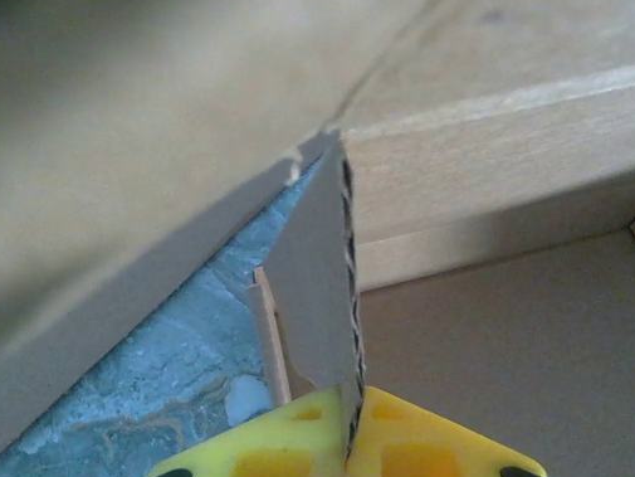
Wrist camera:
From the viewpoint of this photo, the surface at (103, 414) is 0.19 m away.
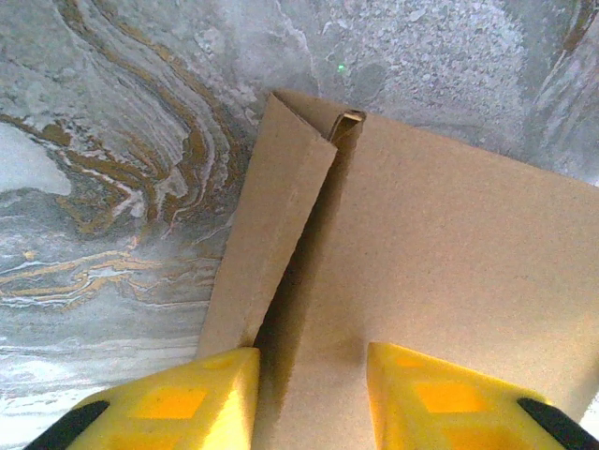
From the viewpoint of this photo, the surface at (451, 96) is 0.13 m away.
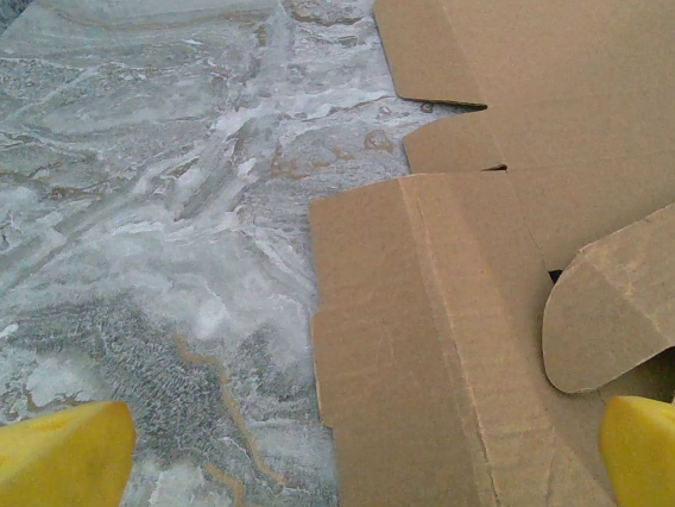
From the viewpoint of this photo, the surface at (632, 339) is 0.14 m away.
